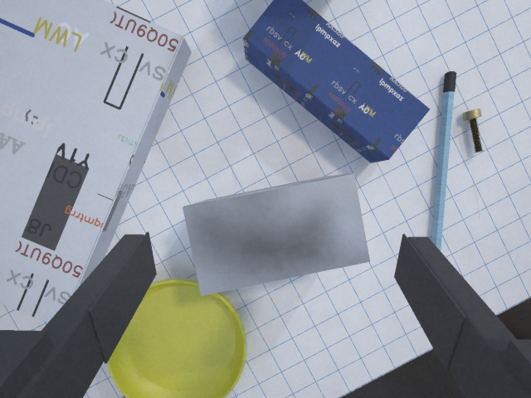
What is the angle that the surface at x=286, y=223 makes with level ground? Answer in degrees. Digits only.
0

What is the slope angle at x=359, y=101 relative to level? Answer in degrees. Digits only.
0

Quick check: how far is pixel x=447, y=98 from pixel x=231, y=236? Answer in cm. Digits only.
18.8

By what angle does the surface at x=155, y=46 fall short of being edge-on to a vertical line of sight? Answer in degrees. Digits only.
90

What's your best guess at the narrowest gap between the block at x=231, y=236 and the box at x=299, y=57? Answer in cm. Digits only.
2.8

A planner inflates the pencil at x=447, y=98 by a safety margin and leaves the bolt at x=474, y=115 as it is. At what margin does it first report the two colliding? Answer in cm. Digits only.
0.8

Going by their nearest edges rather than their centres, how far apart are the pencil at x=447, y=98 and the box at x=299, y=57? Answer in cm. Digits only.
2.5

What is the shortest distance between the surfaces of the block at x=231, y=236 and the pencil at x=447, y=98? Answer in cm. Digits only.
6.9

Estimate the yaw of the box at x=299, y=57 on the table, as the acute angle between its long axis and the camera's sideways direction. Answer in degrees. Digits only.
39

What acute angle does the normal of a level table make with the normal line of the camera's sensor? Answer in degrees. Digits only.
3

